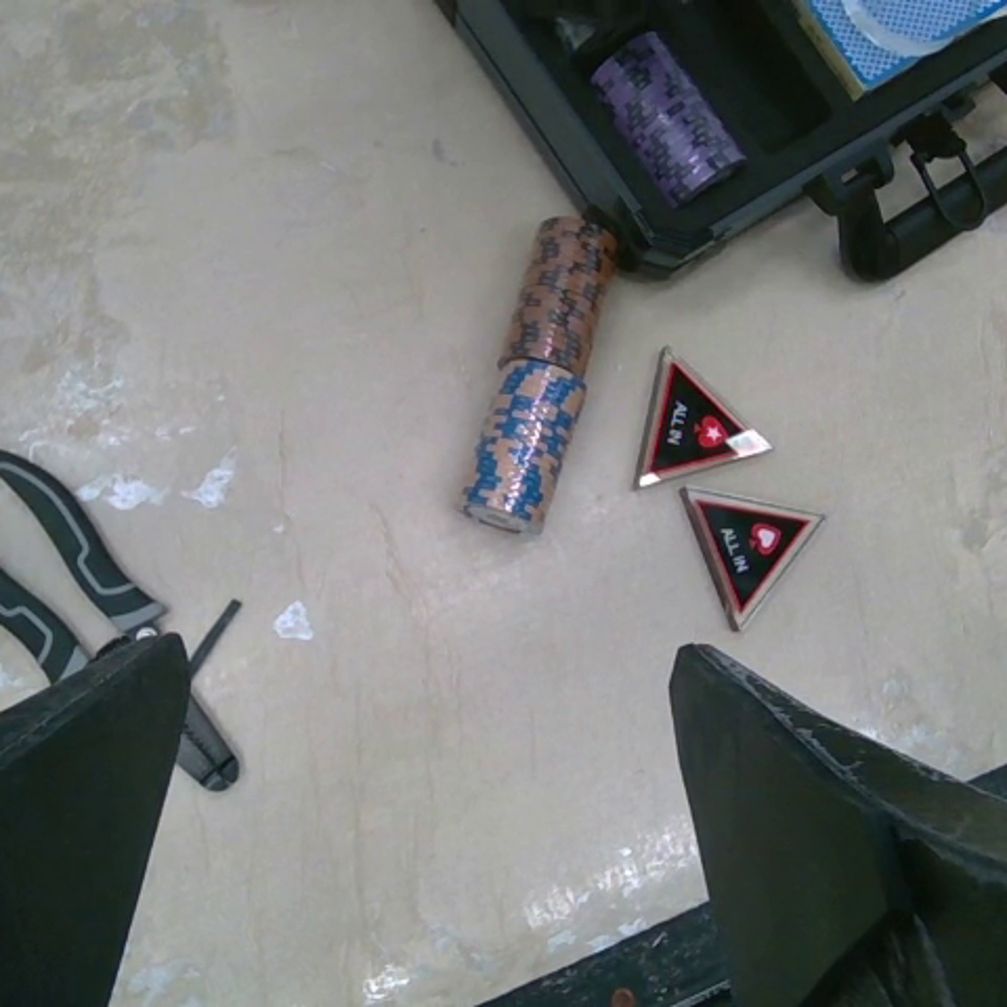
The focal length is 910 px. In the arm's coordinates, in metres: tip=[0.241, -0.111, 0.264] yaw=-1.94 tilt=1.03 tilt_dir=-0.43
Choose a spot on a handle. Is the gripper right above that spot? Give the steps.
Handle: pixel (51, 502)
Going straight down, the gripper lands at: (392, 673)
Offset right in the image ≈ -0.146 m
Offset up in the image ≈ 0.069 m
Image right, in the arm's axes = (cos(yaw), sin(yaw)) = (cos(-1.94), sin(-1.94)) = (-0.361, -0.933)
Image up, in the arm's axes = (-sin(yaw), cos(yaw)) = (0.933, -0.361)
Move = offset right * image right + offset up * image up = -0.146 * (-0.361, -0.933) + 0.069 * (0.933, -0.361) = (0.117, 0.111) m
Goal = tip + move = (0.241, -0.111) + (0.117, 0.111) = (0.358, 0.000) m
Distance to move = sqrt(0.117^2 + 0.111^2) = 0.161 m
Lined up (within 0.02 m)? 0.161 >= 0.02, so no
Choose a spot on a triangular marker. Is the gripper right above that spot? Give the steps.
Triangular marker: pixel (699, 439)
Going straight down, the gripper lands at: (392, 673)
Offset right in the image ≈ 0.140 m
Offset up in the image ≈ 0.109 m
Image right, in the arm's axes = (cos(yaw), sin(yaw)) = (cos(-1.94), sin(-1.94)) = (-0.361, -0.933)
Image up, in the arm's axes = (-sin(yaw), cos(yaw)) = (0.933, -0.361)
Move = offset right * image right + offset up * image up = 0.140 * (-0.361, -0.933) + 0.109 * (0.933, -0.361) = (0.051, -0.170) m
Goal = tip + move = (0.241, -0.111) + (0.051, -0.170) = (0.292, -0.281) m
Distance to move = sqrt(0.051^2 + (-0.170)^2) = 0.177 m
Lined up (within 0.02 m)? 0.177 >= 0.02, so no
